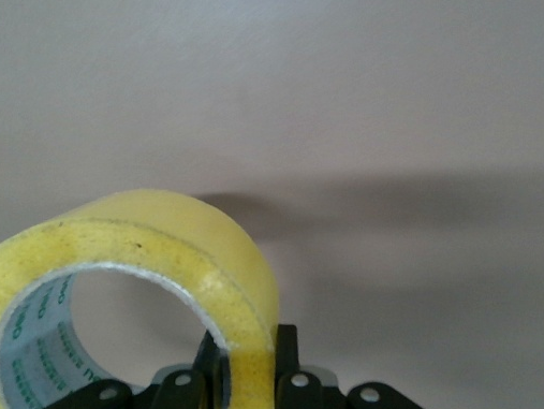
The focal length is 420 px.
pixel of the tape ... (160, 250)
